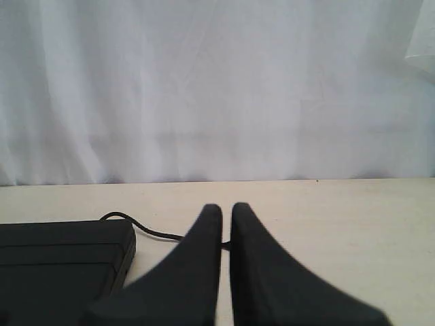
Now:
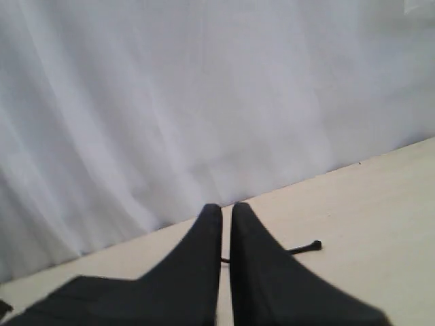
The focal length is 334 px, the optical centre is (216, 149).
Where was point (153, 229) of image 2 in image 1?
[100, 180]
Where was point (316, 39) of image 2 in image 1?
[320, 52]
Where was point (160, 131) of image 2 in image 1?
[141, 87]
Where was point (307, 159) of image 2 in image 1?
[272, 162]
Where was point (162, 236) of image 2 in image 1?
[108, 192]
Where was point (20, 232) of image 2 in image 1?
out of view
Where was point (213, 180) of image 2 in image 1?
[176, 153]
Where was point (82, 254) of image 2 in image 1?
[18, 183]
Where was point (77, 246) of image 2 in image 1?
[14, 174]
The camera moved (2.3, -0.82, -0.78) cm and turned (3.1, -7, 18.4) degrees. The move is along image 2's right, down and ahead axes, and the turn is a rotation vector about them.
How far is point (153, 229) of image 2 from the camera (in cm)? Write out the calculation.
In image 1: (100, 180)
Lens distortion: small
With the camera's turn undone = (100, 180) rotated by (-3.1, 7, -18.4) degrees = (161, 225)
Parallax in x = 161 - 153 = 8 px, too small to triangulate
Depth by eye ≈ 79.9 cm
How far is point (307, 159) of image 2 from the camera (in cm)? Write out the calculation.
In image 1: (272, 162)
Lens distortion: small
With the camera's turn undone = (272, 162) rotated by (-3.1, 7, -18.4) degrees = (319, 155)
Parallax in x = 319 - 307 = 12 px
Pixels from centre = 319 - 216 = 103 px
Depth = (focal length × move right - pixels from centre × move ahead) / parallax = (334 × 2.3 - 103 × (-0.78)) / 12 = (768.2 - (-80.34)) / 12 = 848.54 / 12 = 70.7 cm
